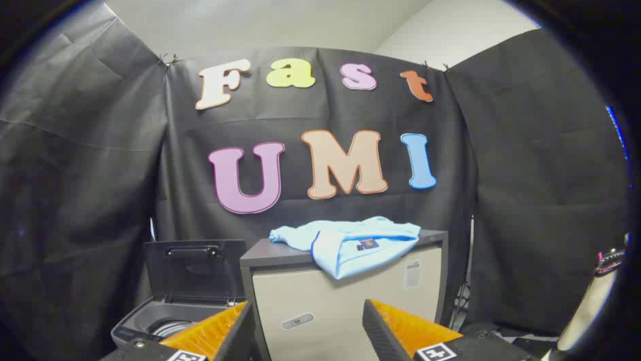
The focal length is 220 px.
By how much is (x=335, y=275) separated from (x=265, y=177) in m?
0.614

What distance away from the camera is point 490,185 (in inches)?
36.92

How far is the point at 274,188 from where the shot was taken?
833 mm

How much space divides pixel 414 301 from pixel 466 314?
1120 mm

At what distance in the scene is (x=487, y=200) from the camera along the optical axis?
0.948m

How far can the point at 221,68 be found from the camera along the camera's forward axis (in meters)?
0.906

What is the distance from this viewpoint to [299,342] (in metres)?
0.289

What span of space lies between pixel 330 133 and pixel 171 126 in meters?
0.709

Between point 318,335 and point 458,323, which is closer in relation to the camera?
point 318,335

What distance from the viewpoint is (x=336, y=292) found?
0.315m

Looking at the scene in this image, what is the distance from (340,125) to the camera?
0.919 metres

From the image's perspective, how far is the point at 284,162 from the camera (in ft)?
2.778

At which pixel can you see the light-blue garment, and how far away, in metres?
[349,246], 0.336 metres

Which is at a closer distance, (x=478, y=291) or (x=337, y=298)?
(x=337, y=298)

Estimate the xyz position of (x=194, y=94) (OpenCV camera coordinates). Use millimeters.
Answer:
(-579, -495, 870)

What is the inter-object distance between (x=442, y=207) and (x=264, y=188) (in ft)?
2.607

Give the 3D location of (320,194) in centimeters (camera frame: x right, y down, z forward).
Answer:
(0.1, 6.1, 83.4)

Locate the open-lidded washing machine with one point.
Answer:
[175,312]

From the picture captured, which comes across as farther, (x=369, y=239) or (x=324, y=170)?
(x=324, y=170)
